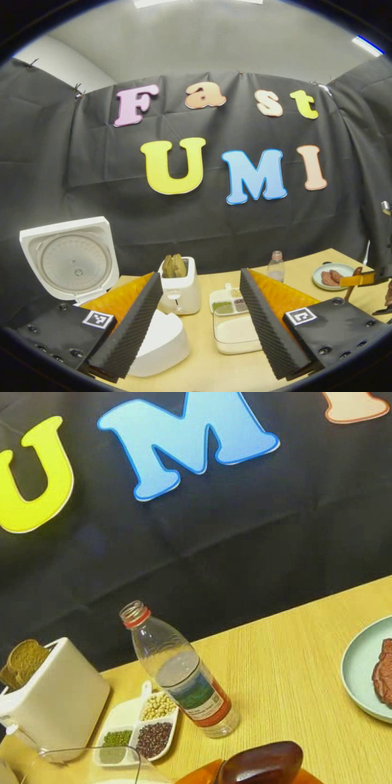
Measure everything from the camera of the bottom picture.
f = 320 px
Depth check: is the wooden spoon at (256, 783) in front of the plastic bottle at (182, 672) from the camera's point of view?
Yes
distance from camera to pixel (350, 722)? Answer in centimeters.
28
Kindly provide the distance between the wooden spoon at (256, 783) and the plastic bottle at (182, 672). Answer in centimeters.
25
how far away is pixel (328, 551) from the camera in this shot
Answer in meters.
0.63
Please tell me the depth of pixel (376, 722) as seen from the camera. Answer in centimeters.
26
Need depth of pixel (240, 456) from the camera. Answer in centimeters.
60
